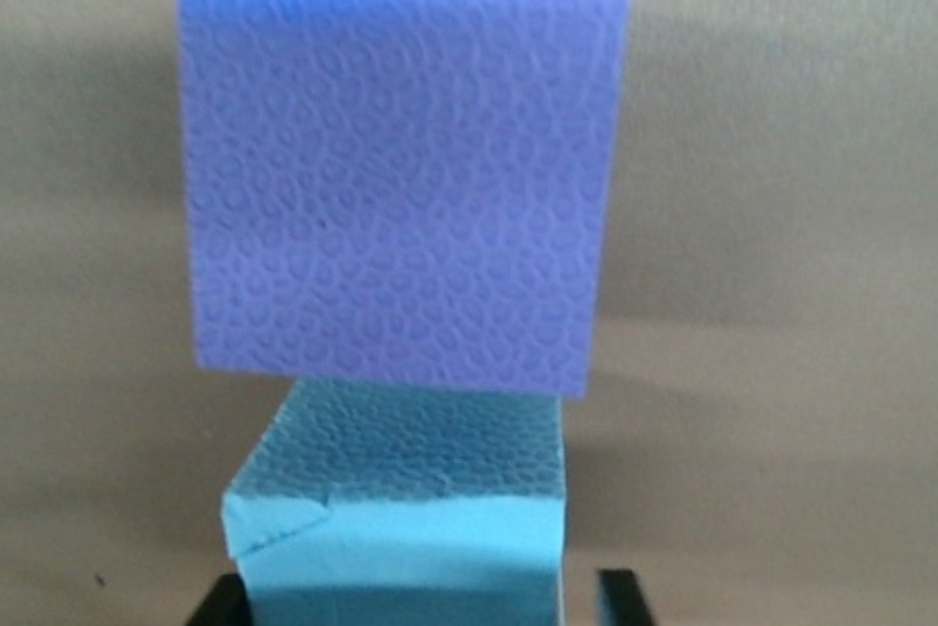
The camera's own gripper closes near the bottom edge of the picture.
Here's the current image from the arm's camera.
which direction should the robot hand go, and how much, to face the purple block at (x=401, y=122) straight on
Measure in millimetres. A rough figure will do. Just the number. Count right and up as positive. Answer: [-1, 93]
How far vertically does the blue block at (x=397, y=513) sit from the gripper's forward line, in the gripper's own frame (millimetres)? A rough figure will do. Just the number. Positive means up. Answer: 33
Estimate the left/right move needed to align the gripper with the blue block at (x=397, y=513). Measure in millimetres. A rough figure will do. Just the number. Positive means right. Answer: -3
